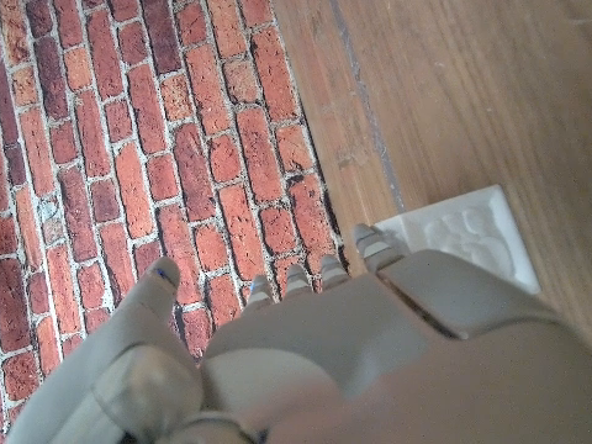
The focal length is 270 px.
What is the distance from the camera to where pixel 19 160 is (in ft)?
1.78

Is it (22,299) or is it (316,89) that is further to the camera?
(22,299)

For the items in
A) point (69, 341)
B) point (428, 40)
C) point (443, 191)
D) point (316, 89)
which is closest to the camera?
point (428, 40)

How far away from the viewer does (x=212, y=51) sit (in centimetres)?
56.0

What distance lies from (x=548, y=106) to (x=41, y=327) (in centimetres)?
80.5

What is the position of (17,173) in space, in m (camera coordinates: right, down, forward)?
(-0.631, -0.103, 0.541)

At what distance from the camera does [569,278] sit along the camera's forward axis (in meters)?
0.14

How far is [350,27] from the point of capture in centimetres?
26.5

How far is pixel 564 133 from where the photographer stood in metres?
0.12

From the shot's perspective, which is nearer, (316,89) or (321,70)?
(321,70)

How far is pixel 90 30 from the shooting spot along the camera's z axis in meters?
0.56

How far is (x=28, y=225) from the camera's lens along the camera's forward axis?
1.751ft

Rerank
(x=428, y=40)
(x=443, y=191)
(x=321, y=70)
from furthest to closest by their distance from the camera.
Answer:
(x=321, y=70) → (x=443, y=191) → (x=428, y=40)

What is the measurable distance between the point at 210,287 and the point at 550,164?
1.636ft

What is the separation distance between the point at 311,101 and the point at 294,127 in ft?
0.26

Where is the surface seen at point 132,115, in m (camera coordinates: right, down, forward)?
(-0.348, -0.209, 0.545)

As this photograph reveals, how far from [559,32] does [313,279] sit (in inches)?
17.77

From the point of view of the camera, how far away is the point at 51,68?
552mm

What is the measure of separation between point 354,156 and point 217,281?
33.7 centimetres

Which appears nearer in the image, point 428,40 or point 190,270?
point 428,40

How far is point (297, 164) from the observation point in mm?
545

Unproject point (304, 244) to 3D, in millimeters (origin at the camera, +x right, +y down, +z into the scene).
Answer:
(12, 41, 534)

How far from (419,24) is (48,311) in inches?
29.76
